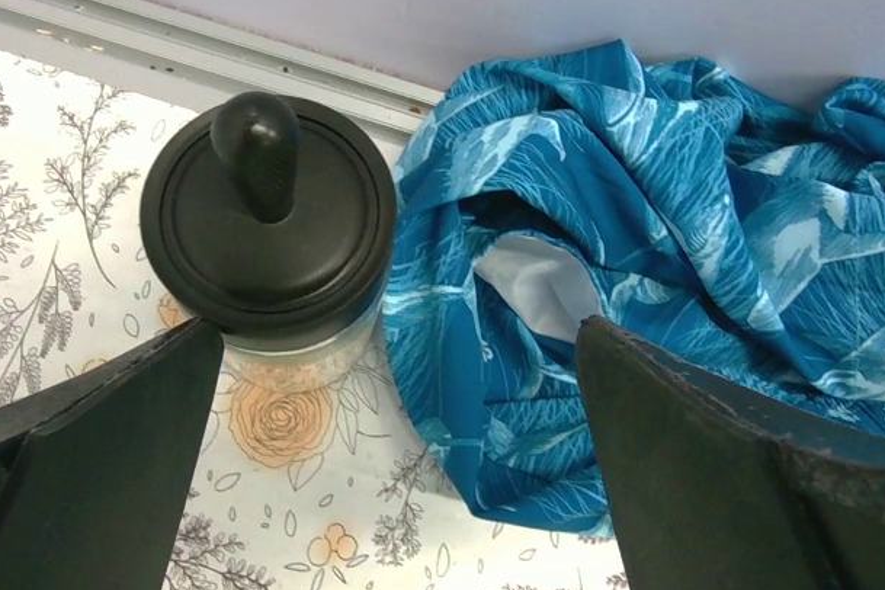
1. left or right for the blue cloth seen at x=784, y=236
Right.
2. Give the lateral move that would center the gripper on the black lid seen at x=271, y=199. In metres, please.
0.03m left.
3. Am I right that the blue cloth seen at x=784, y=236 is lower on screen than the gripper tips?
No.
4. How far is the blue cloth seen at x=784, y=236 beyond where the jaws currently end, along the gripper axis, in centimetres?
8cm.
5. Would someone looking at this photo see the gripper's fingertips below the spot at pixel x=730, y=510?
No.
